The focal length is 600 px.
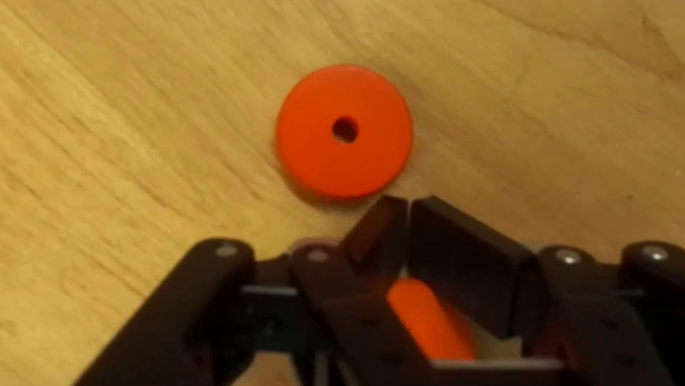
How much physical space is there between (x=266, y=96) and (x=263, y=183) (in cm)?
2.4

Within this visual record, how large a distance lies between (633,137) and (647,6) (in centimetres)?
3.9

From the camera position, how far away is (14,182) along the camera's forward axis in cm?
15.9

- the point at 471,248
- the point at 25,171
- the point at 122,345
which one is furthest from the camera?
the point at 25,171

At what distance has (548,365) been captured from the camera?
0.094 m

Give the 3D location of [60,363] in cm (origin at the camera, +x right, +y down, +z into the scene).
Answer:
(-7.6, 4.6, 16.0)

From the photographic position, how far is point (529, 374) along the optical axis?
9.6cm

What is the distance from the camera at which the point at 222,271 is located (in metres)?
0.118

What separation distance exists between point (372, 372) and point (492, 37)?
0.118 m

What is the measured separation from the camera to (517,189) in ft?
0.572

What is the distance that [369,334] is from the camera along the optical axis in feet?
0.317

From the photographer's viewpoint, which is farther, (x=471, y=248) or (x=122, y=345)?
(x=471, y=248)

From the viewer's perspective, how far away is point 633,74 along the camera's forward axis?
17.9 centimetres

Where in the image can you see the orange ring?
(425, 320)

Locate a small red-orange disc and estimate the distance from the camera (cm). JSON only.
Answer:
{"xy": [343, 132], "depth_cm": 16.4}

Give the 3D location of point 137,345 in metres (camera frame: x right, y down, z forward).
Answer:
(-0.033, 0.025, 0.096)

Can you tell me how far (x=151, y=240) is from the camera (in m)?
0.163

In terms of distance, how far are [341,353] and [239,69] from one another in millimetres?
96

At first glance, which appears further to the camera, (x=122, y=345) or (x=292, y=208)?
(x=292, y=208)
